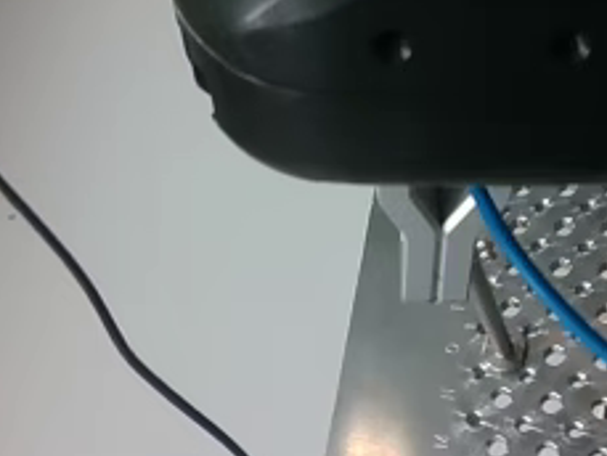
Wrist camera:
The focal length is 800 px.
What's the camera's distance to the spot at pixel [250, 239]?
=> 39.6 inches
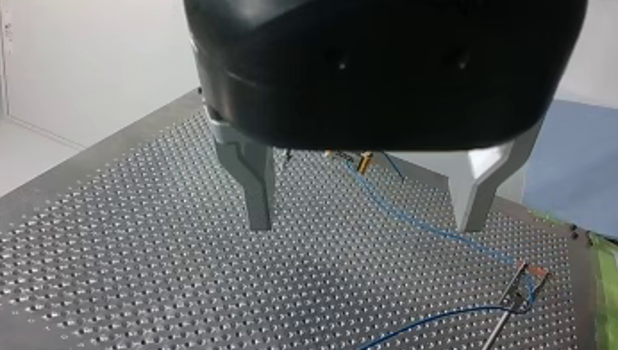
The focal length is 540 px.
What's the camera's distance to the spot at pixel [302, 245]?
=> 30.3 inches
